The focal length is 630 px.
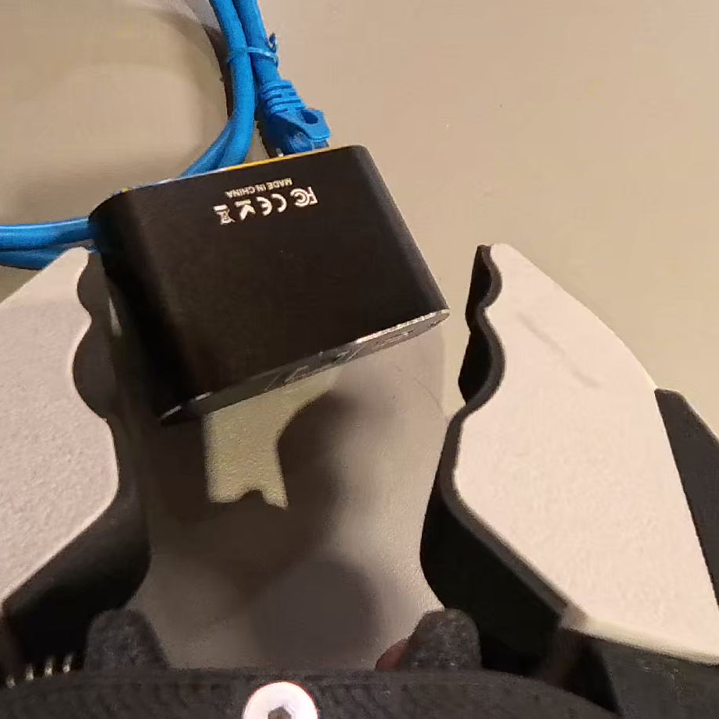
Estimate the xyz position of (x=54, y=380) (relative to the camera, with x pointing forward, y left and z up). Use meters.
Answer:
(0.087, 0.044, -0.003)

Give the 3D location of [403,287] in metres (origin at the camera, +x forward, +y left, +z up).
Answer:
(0.150, -0.009, 0.018)

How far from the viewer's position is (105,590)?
73 mm

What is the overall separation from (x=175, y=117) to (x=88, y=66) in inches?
1.20

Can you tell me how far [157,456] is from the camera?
151 mm

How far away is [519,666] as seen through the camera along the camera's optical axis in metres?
0.075

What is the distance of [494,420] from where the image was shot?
0.087 m

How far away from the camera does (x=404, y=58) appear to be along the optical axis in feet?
0.648

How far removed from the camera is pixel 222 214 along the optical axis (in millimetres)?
139

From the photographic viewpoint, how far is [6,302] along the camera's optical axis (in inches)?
3.92

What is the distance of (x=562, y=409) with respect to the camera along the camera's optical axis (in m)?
0.090

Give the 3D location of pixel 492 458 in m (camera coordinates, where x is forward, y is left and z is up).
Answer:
(0.082, -0.016, -0.012)

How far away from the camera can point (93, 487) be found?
0.073 meters
